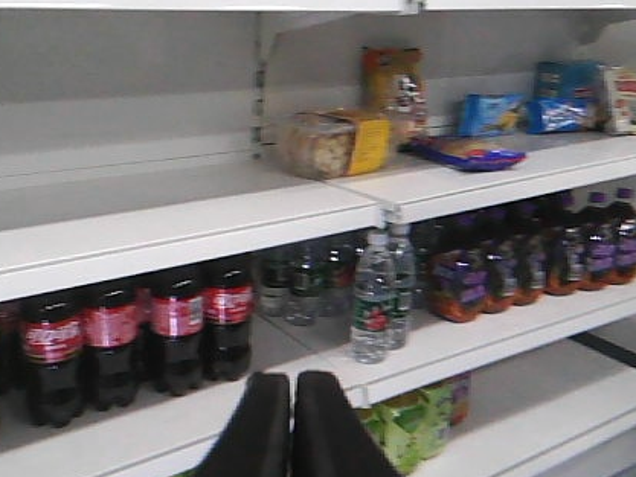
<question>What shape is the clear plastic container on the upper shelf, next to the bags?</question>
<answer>It is roughly a rectangular box with rounded corners.</answer>
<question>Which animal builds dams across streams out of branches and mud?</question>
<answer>The beaver</answer>
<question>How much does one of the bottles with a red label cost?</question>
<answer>The photo doesn't show a price for it, so I can't tell.</answer>
<question>How far off is pixel (385, 287) from whoever took this picture?</question>
<answer>121.3 cm</answer>
<question>what is distance between pixel (385, 287) and the dark cola bottles at (136, 339)</question>
<answer>39.7 cm</answer>
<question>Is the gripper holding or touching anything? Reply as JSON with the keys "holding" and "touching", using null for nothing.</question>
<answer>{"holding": null, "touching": null}</answer>
<question>Work out how far pixel (160, 60) is from pixel (165, 430).</question>
<answer>56.9 cm</answer>
<question>Quick one: depth of the dark cola bottles at (136, 339)?</question>
<answer>108.3 cm</answer>
